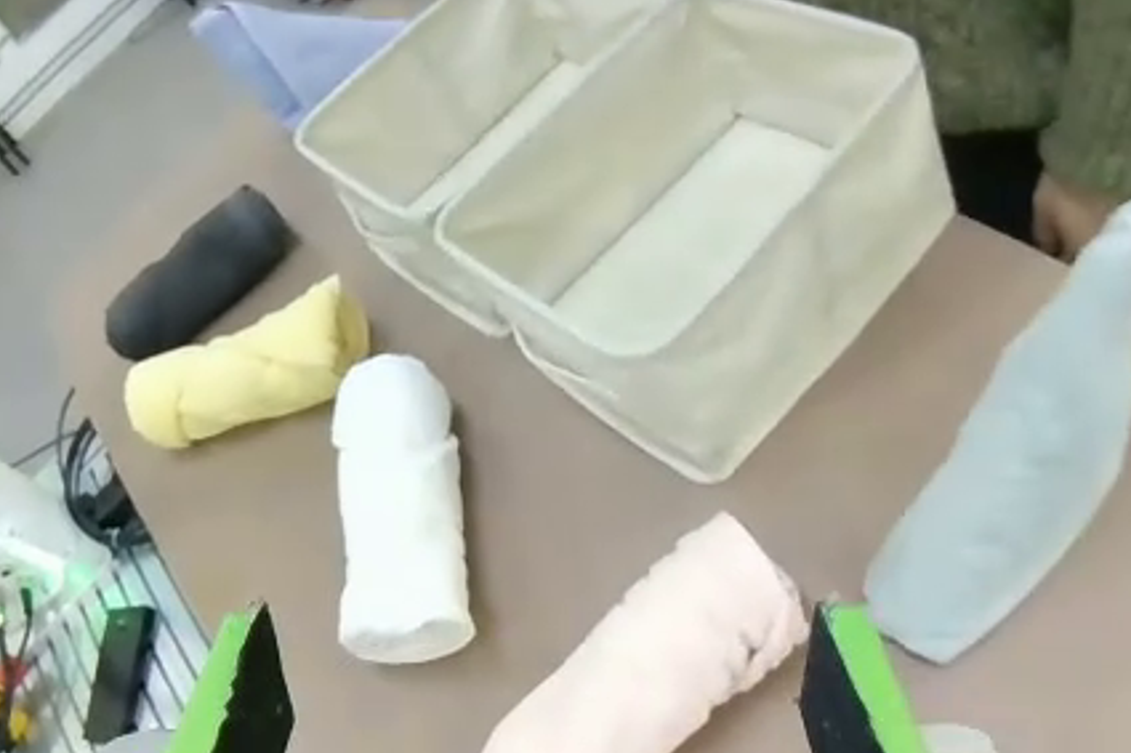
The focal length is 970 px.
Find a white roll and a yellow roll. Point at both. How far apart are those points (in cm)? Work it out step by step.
White roll: at (400, 464), depth ≈ 62.9 cm
Yellow roll: at (283, 365), depth ≈ 74.6 cm
Difference across the image ≈ 12.6 cm
Depth difference = 74.6 - 62.9 = 11.7 cm
Total distance = sqrt(difference across the image^2 + depth difference^2) = sqrt(12.6^2 + 11.7^2) = 17.2 cm
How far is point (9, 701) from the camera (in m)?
0.905
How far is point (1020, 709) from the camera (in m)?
0.448
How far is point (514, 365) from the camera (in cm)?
73.2
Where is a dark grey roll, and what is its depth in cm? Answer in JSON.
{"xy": [235, 246], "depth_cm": 89.0}
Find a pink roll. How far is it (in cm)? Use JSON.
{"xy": [714, 618], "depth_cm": 47.9}
